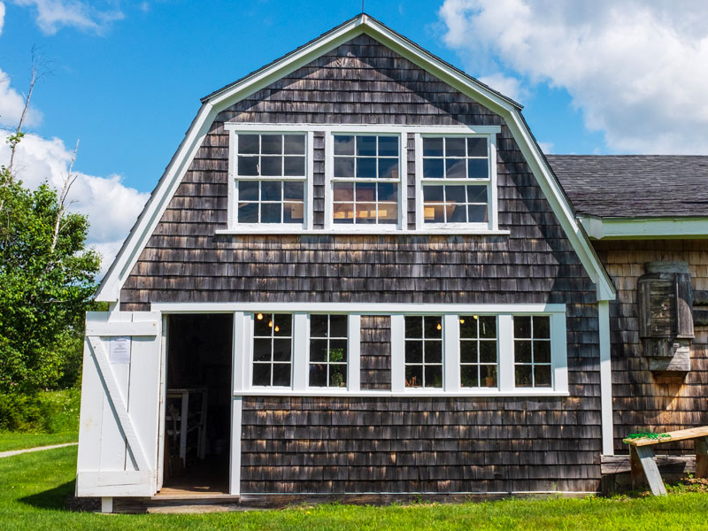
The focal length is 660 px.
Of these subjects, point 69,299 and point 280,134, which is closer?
point 280,134

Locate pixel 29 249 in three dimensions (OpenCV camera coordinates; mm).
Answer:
(-11409, -577, 23269)

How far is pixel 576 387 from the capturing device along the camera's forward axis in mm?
8641

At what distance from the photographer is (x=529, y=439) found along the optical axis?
855cm

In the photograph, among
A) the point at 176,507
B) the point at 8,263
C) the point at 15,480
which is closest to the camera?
the point at 176,507

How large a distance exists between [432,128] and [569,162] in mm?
4231

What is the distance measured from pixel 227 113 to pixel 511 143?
3861mm

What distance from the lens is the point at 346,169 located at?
8960 millimetres

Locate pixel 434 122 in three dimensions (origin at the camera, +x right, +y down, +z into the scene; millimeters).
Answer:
(1101, -1944, 9040)

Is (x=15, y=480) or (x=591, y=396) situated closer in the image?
(x=591, y=396)

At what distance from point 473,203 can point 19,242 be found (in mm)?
19326

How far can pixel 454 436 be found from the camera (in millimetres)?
8511

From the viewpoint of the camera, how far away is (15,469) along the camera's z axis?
12.1 meters

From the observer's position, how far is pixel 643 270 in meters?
9.02

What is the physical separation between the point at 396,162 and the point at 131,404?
4671mm

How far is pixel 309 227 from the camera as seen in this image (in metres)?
8.77

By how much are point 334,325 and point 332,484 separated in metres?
2.00

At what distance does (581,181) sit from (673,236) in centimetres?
231

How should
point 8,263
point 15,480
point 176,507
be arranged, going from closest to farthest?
point 176,507, point 15,480, point 8,263

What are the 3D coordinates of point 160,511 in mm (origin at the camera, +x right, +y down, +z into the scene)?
(-2404, 3053, 8239)

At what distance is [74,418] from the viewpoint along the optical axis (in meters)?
23.6

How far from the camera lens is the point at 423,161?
9039 mm

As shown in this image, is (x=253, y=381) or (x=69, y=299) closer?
(x=253, y=381)
